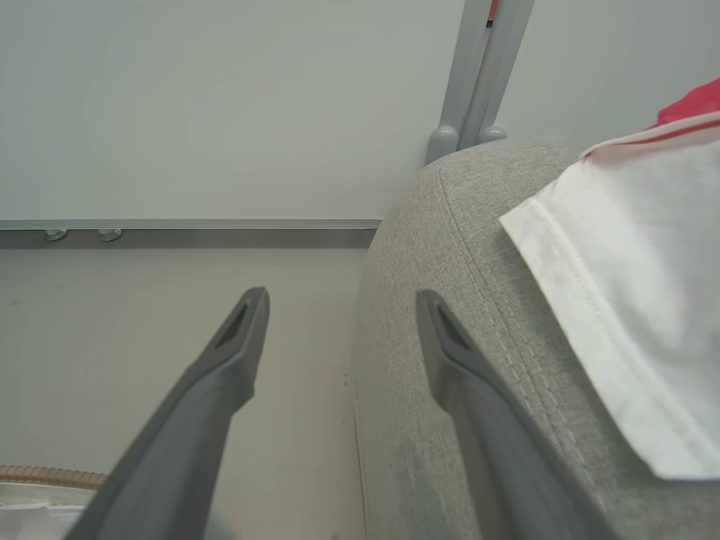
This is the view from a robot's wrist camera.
Q1. For this photo, is the point at x=42, y=391 or the point at x=37, y=171 closer to the camera?
A1. The point at x=42, y=391

Q2. Compared with the point at x=13, y=403, is the point at x=626, y=470 closer to the camera? Yes or no?
A2. Yes

Q3. Tell me the distance between the camera and the point at x=32, y=386.
A3. 44.9 cm

Q4. Can you measure the point at x=32, y=386 to the point at x=42, y=391?
A4. 1.9 cm

Q5. the point at x=376, y=190 further from lens than the point at x=264, y=400
Yes or no?
A5. Yes

Q6. what is distance between the point at x=37, y=171 and the point at x=626, y=470
A6. 73.6 cm

